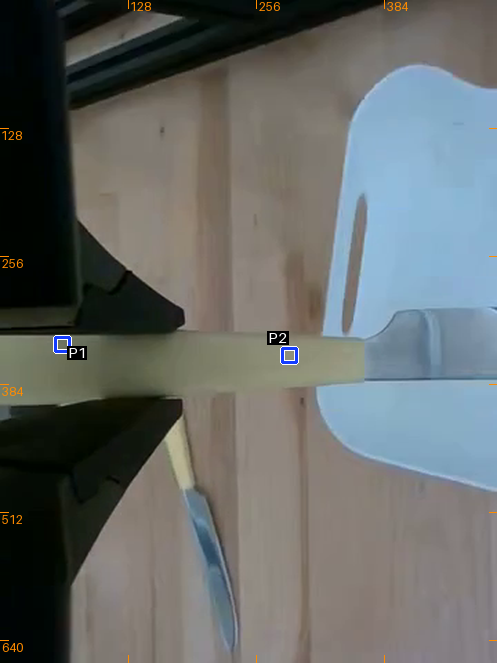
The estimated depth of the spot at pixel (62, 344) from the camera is 9.0 cm.
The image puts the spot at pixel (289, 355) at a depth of 11.0 cm.
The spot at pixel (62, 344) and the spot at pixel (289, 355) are 5.2 cm apart.
